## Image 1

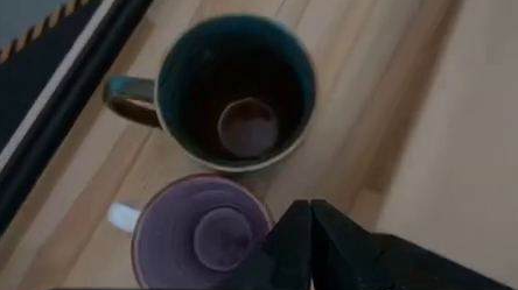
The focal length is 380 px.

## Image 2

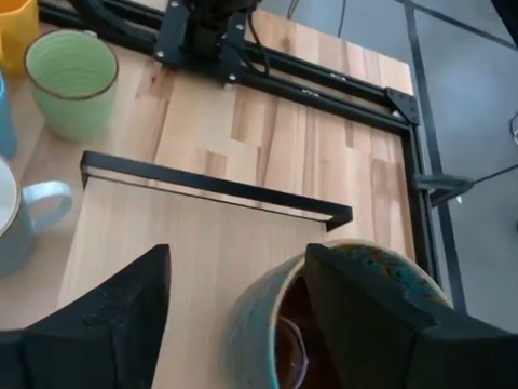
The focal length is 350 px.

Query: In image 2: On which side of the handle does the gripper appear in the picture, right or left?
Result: right
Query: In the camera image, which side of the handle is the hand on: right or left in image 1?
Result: right
